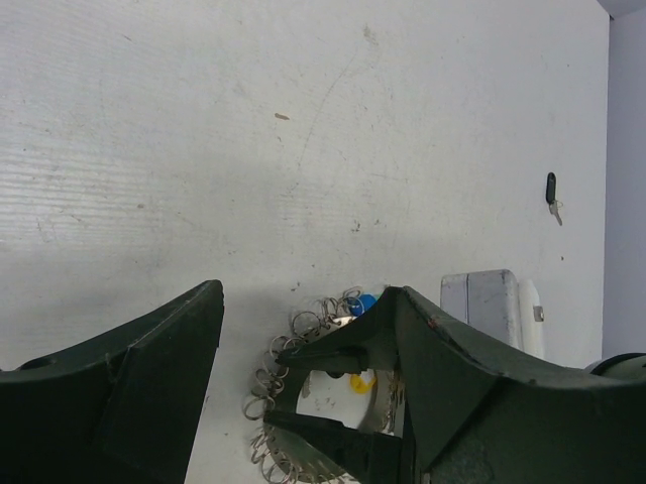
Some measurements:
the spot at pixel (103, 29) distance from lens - 226 millimeters
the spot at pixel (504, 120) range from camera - 502 millimeters
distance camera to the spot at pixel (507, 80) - 506 millimeters
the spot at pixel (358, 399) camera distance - 353 millimeters
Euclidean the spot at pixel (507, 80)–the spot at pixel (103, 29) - 469 millimeters
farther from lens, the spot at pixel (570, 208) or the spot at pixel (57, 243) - The spot at pixel (570, 208)
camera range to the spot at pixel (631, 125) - 743 millimeters
